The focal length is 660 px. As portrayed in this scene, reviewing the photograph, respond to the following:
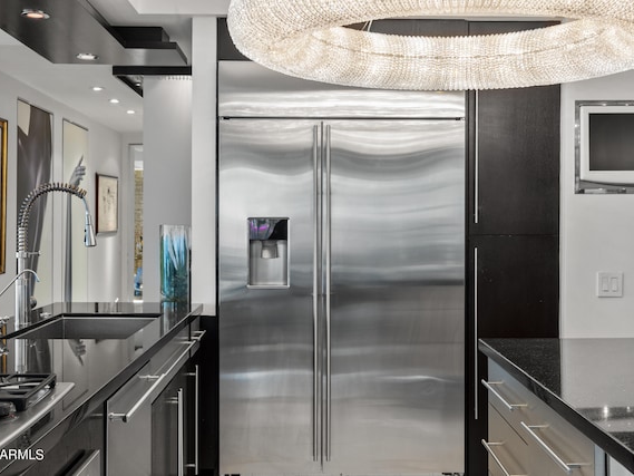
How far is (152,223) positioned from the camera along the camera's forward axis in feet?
13.4

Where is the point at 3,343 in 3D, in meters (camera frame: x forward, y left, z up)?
(2.07, 0.98, -0.33)

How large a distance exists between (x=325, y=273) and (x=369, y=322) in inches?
12.9

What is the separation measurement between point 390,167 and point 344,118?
33 cm

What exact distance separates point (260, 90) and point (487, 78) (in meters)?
1.58

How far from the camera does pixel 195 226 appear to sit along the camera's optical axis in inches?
131

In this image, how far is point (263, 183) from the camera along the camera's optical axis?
3.26 m

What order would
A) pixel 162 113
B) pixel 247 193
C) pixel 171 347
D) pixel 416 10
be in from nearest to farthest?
pixel 416 10 → pixel 171 347 → pixel 247 193 → pixel 162 113

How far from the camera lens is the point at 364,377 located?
3291mm

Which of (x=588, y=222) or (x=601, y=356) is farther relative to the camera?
(x=588, y=222)

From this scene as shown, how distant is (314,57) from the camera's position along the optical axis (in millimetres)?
1749

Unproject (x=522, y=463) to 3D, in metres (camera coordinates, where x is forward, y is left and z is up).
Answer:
(1.91, -0.59, -0.65)

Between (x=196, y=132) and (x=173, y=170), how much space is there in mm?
822

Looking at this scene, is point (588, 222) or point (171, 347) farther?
point (588, 222)

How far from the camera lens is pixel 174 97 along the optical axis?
13.4 ft

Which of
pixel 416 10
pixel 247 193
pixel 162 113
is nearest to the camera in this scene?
pixel 416 10

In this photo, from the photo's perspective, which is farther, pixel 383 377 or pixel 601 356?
pixel 383 377

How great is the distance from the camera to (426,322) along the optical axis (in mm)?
3301

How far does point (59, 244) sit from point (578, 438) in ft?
17.3

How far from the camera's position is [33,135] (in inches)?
209

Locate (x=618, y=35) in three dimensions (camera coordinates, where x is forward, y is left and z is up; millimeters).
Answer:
(1643, -753, 506)

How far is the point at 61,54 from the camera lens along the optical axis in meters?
3.53

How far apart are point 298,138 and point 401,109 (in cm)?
54
